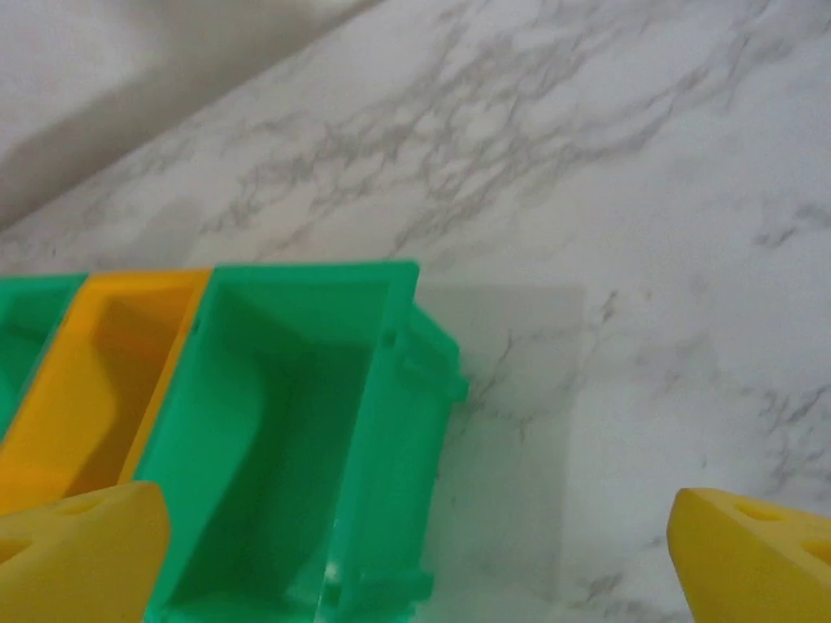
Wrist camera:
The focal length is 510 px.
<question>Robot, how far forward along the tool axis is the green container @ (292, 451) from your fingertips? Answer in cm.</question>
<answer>16.1 centimeters</answer>
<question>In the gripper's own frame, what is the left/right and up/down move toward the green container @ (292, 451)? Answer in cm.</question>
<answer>7.2 centimeters left, then 11.9 centimeters down</answer>
